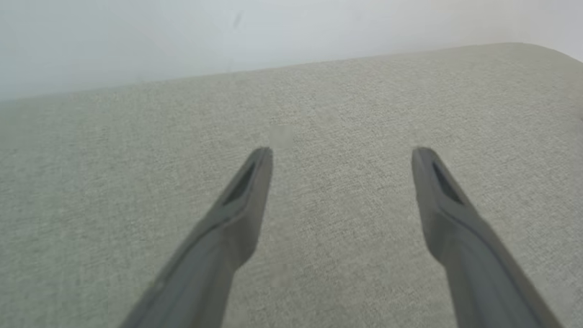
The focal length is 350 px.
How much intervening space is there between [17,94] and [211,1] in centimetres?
22.6

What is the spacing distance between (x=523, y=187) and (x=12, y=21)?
0.468 meters

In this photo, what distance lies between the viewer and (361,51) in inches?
20.98

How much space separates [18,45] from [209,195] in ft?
1.017

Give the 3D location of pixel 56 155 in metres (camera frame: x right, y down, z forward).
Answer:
(-0.136, -0.006, 0.218)

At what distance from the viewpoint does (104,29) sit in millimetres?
385

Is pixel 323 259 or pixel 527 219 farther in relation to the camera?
pixel 527 219

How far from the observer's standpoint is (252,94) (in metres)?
0.294

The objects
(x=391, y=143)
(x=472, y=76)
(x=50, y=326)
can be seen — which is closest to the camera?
(x=50, y=326)

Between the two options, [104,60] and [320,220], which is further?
[104,60]

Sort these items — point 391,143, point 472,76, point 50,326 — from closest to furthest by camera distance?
point 50,326, point 391,143, point 472,76

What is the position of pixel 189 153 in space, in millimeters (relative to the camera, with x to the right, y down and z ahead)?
(-62, -7, 225)

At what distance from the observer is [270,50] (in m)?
0.477

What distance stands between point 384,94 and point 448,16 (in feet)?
1.172

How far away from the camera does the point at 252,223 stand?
8.9 centimetres

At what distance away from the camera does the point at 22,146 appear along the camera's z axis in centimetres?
22.4

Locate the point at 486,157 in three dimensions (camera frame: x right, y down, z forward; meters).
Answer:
(0.144, -0.005, 0.241)

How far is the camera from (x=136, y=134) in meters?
0.239

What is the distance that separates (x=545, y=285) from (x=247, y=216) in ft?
0.556

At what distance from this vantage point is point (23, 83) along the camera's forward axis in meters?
0.387

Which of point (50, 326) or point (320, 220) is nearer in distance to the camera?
point (50, 326)

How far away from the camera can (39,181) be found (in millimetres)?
201

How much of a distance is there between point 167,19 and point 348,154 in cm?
29.3
